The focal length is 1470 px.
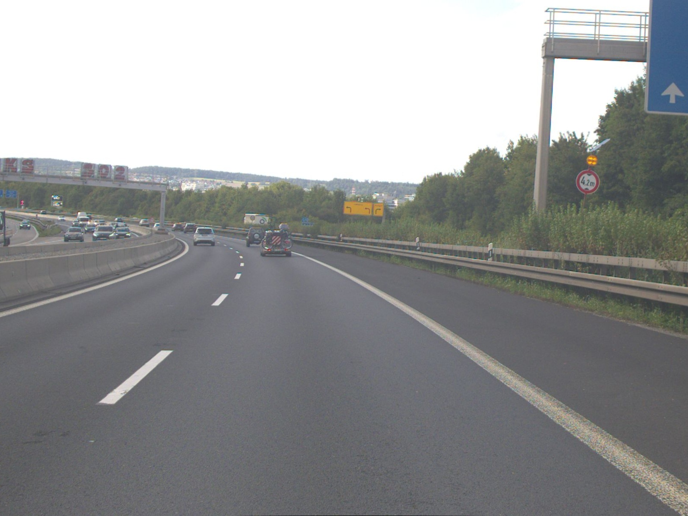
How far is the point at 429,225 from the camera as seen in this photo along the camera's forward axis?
73.2 m

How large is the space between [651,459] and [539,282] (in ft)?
97.7

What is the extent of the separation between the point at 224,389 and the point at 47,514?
20.9 feet

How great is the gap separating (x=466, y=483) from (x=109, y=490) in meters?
2.18

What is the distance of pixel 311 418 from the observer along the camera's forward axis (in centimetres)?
1216

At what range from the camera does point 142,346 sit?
1941 centimetres

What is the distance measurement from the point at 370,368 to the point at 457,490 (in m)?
7.70

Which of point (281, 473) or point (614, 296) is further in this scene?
point (614, 296)

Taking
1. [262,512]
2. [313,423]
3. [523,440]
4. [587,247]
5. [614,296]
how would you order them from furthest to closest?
[587,247] → [614,296] → [313,423] → [523,440] → [262,512]

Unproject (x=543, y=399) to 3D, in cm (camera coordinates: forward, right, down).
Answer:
(1373, 186, 131)

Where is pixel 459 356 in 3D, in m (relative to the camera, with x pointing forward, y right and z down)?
(18.46, 1.45, 1.22)

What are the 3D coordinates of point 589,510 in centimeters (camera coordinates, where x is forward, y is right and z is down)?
(824, 137, 140)

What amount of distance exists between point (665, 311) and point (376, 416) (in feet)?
50.1

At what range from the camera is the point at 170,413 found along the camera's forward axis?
40.9 ft

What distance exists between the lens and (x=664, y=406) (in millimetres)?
13303

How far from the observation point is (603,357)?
18.5 m

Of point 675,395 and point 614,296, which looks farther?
point 614,296

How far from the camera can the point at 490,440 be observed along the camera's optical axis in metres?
11.0

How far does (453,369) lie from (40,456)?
23.5 ft

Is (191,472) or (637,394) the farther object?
(637,394)

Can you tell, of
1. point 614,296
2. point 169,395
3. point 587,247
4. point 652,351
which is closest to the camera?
point 169,395

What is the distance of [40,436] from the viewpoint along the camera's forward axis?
36.2 ft

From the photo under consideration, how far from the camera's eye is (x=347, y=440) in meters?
10.9
